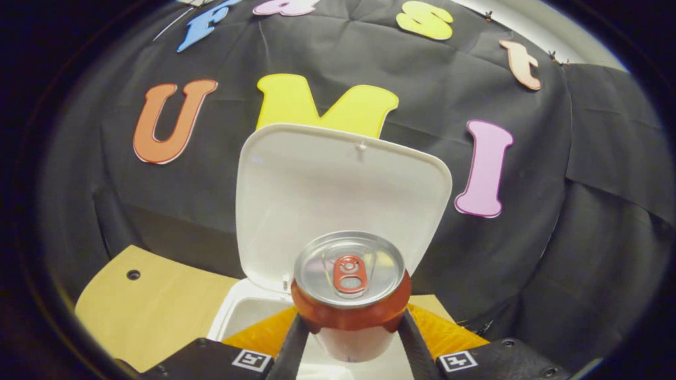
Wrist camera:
Between the raised lid at <342, 179> and the spot at pixel <475, 300>, the greater distance from the camera belongs to the spot at pixel <475, 300>.
The depth of the can at <350, 279> is 9 centimetres.
Depth-wise, of the spot at pixel <387, 108> and the spot at pixel <319, 199>, the nearer is the spot at pixel <319, 199>.
In camera coordinates, the spot at pixel <237, 339> has a depth of 7 centimetres.
Of the spot at pixel <256, 243> and the spot at pixel <457, 99>, the camera is closer to the spot at pixel <256, 243>.
The distance of the raised lid at <342, 179> from the can at <350, 279> is about 10 centimetres.
Relative to the camera, the spot at pixel <296, 234> sits at a depth of 19 centimetres.
